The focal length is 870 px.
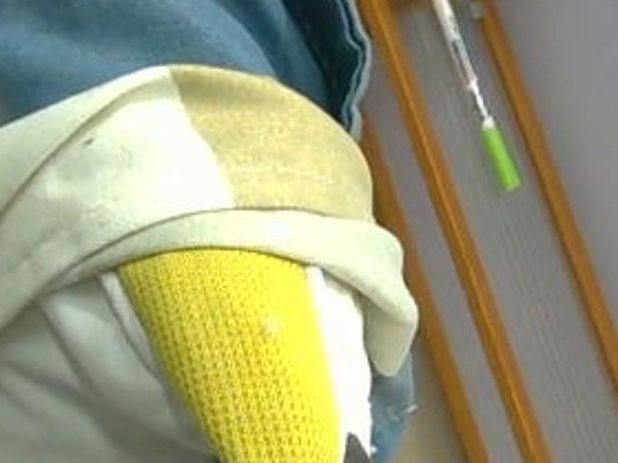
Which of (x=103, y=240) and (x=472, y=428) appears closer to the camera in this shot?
(x=103, y=240)

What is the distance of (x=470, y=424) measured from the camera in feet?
2.139

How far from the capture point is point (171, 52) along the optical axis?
15.7cm

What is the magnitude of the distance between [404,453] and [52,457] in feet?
1.698

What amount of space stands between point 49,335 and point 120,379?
0.016 meters

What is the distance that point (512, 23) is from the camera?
2.087 ft

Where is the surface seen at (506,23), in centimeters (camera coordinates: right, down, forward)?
(13.9, -14.5, 63.8)

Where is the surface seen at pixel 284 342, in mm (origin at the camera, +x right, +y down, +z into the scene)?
(-3, 16, 122)

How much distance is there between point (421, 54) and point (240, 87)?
452mm

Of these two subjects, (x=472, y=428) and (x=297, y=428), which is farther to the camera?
(x=472, y=428)

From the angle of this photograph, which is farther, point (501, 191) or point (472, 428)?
point (472, 428)

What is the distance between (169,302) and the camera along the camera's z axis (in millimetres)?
126

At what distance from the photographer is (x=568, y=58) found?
0.610 m

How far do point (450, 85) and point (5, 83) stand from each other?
45.5 centimetres

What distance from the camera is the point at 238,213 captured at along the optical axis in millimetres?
134

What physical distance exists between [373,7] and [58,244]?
1.416 ft

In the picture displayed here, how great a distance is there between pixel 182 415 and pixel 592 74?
53.3 cm

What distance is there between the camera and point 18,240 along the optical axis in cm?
13.9

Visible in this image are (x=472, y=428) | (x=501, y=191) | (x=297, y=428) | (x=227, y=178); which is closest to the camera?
(x=297, y=428)

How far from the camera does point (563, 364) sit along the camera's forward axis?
59.5 centimetres

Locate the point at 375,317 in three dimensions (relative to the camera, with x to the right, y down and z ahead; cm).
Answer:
(1.2, 1.5, 15.1)

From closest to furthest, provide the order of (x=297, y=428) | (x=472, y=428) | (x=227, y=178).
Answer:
1. (x=297, y=428)
2. (x=227, y=178)
3. (x=472, y=428)

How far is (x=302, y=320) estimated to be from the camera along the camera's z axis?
0.127m
